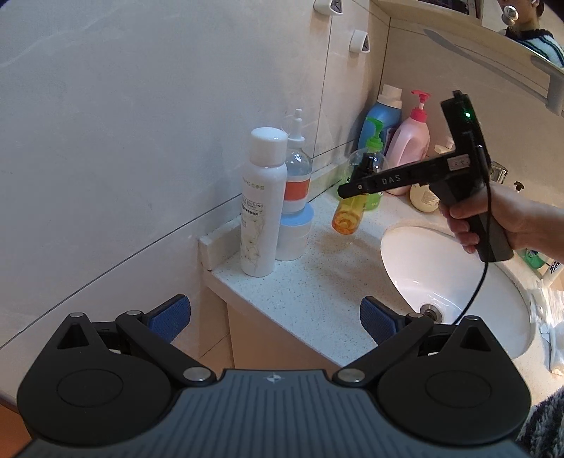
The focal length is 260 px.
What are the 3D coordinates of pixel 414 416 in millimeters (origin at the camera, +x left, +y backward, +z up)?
(-30, -41, -39)

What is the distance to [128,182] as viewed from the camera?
0.638ft

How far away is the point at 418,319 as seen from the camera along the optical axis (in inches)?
3.39

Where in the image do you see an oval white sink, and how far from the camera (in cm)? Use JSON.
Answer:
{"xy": [416, 261], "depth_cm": 50.3}

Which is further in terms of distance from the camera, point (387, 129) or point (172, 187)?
point (387, 129)

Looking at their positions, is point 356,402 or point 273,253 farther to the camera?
point 273,253

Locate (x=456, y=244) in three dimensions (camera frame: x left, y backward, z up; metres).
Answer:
(-0.383, -0.462, -0.020)

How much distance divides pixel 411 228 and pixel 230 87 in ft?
1.381

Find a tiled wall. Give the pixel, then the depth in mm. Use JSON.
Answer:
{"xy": [141, 141], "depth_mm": 185}

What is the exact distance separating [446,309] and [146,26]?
684mm

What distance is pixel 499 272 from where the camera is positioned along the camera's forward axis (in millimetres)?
399

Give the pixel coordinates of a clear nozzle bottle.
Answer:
(298, 176)

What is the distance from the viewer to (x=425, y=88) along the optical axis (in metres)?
0.467

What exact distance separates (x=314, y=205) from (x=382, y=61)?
409 millimetres

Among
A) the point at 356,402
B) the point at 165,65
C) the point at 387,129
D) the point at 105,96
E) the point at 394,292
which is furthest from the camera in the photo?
the point at 387,129

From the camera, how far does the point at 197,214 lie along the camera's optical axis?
0.282 metres

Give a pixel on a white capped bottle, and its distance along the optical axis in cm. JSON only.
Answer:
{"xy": [263, 204], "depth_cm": 25.5}

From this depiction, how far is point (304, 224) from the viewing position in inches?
12.62

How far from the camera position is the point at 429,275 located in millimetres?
508

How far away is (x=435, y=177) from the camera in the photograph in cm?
22.2

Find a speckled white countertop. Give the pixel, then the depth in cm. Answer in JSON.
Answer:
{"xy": [310, 282], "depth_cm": 32.8}

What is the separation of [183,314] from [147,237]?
0.471 feet
